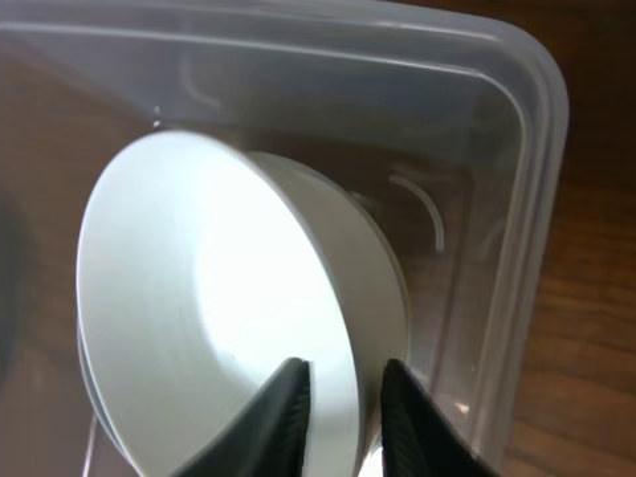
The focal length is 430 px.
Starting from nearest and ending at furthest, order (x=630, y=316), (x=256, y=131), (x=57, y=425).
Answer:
(x=630, y=316) → (x=256, y=131) → (x=57, y=425)

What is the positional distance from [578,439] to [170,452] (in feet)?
0.50

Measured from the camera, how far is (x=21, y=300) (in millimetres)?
241

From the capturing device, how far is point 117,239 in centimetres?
15.2

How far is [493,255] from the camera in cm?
17.1

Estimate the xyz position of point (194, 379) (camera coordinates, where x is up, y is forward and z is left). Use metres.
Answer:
(-0.054, 0.167, 0.047)

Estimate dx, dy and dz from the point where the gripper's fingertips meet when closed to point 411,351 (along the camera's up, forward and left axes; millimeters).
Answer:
(-13, 85, -35)

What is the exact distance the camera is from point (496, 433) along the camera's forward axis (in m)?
0.17

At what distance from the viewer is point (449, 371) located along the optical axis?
17.5cm

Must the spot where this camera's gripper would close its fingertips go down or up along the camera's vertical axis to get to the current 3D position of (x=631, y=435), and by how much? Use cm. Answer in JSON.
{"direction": "down", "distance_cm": 4.1}

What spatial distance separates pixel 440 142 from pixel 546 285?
72mm

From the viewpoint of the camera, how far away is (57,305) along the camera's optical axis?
23.4 centimetres

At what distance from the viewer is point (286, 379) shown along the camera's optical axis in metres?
0.09

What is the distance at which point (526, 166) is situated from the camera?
168 mm

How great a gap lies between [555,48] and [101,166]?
0.722ft

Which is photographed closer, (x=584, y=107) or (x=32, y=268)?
(x=584, y=107)

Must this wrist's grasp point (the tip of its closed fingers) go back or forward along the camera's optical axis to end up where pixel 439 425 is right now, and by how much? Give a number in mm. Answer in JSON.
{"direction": "back", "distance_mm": 29}

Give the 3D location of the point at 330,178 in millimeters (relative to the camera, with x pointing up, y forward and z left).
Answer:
(27, 191, -6)

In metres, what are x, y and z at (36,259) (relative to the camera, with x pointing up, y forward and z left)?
(-0.011, 0.239, 0.151)

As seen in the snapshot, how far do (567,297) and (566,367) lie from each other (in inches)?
1.09

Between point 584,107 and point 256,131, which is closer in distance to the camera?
point 584,107

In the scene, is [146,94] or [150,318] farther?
[146,94]

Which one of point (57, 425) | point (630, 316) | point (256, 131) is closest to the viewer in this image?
point (630, 316)

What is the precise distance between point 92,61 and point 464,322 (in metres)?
0.23

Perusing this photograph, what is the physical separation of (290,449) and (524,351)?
12.3cm

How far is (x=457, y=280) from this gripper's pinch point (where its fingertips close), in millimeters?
98

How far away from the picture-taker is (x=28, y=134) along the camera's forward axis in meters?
0.24
